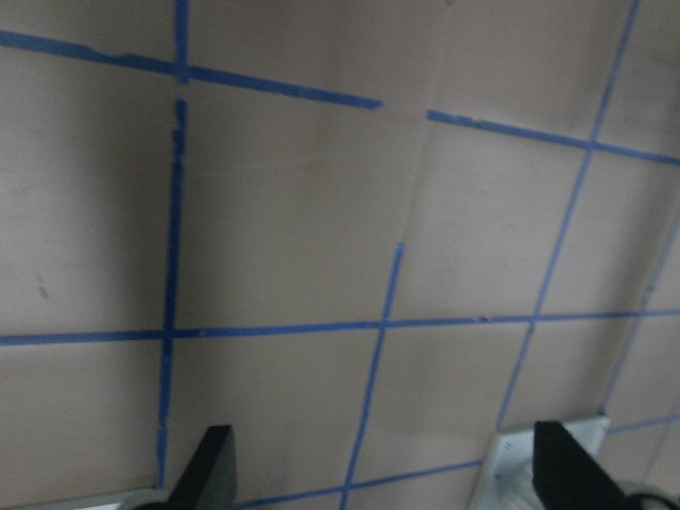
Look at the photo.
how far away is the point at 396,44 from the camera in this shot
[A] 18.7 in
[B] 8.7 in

[A]

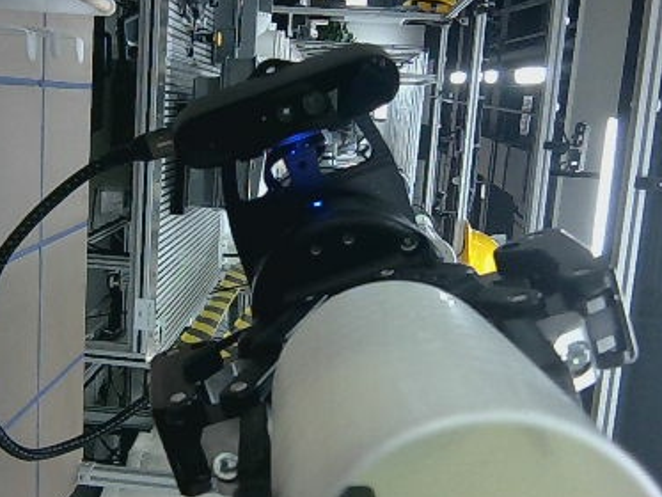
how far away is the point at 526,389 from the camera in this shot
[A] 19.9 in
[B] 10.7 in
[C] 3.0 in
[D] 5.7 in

[D]

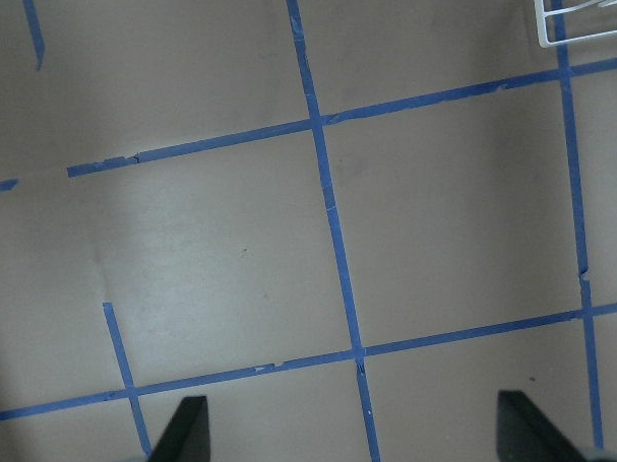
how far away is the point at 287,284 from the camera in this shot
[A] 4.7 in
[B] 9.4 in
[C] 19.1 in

[C]

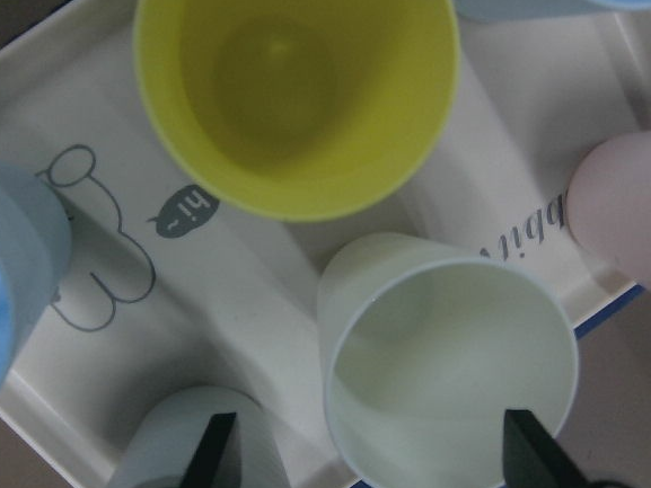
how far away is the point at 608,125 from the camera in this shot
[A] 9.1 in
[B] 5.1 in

[A]

